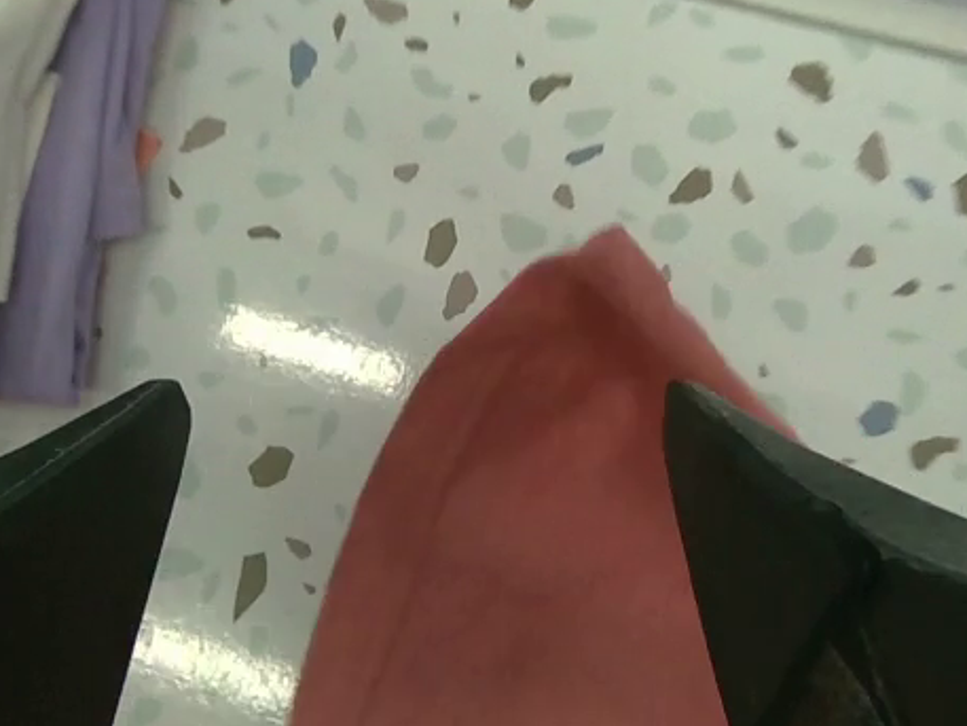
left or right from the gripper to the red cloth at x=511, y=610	right
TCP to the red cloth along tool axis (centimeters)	2.8
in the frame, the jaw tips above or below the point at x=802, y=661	above
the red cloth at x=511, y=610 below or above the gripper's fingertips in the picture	below
